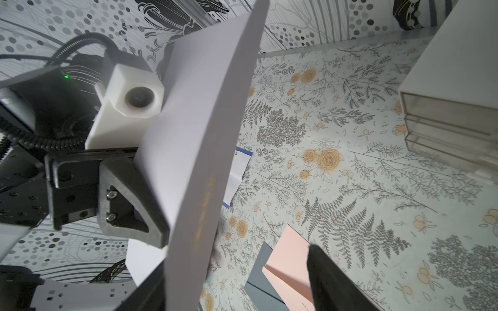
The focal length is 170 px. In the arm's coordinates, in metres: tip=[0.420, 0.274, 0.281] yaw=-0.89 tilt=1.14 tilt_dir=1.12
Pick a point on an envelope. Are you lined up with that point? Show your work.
Envelope: pixel (286, 268)
Spot straight below the gripper: (364, 259)
Offset right in the picture ≈ -0.139 m
Offset up in the picture ≈ -0.016 m
Picture right, in the arm's axes = (cos(yaw), sin(yaw)) = (cos(-0.89), sin(-0.89)) = (0.629, -0.777)
Picture up, in the arm's axes = (-sin(yaw), cos(yaw)) = (0.777, 0.629)
Move = offset right · picture right + offset up · picture up = -0.139 · (0.629, -0.777) + (-0.016) · (0.777, 0.629) = (-0.100, 0.098) m
Goal = tip + move = (0.420, 0.274) + (-0.100, 0.098) = (0.320, 0.372) m
Distance to move = √((-0.100)² + 0.098²) = 0.140 m
Lined up (within 0.02 m)? 0.140 ≥ 0.02, so no
